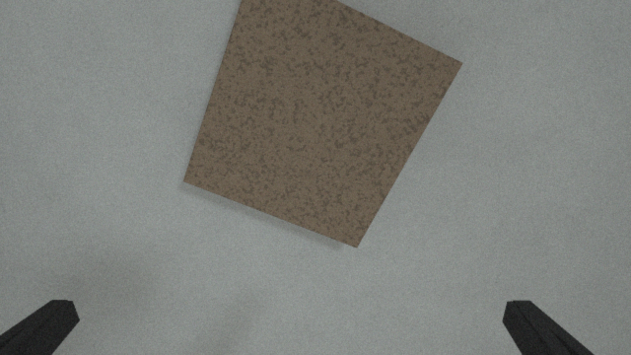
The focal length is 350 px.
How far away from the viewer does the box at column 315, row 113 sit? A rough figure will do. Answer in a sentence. The range from the camera to the box at column 315, row 113 is 24 cm.
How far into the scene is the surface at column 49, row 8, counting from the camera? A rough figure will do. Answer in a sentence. The surface at column 49, row 8 sits 24 cm from the camera.
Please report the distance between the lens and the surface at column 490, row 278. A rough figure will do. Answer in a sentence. The surface at column 490, row 278 sits 32 cm from the camera.
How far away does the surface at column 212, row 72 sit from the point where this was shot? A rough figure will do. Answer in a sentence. The camera is separated from the surface at column 212, row 72 by 25 cm.
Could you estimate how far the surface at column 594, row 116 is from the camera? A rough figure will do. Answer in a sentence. The surface at column 594, row 116 has a depth from the camera of 26 cm.
